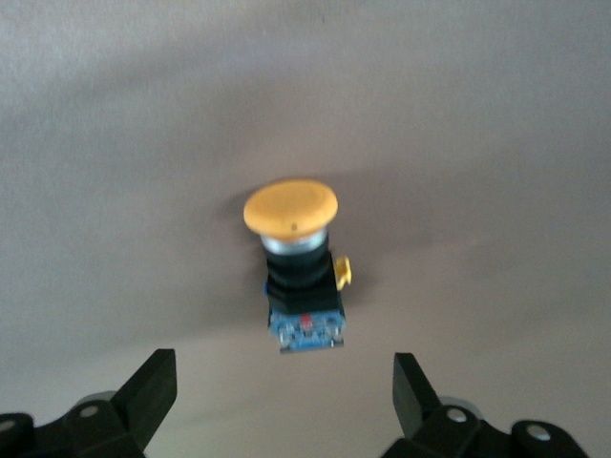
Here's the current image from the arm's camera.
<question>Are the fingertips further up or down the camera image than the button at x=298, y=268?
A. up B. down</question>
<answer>B.</answer>
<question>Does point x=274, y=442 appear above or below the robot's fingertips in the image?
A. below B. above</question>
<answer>A.</answer>
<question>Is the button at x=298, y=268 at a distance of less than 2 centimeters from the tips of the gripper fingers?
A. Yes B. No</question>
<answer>B.</answer>
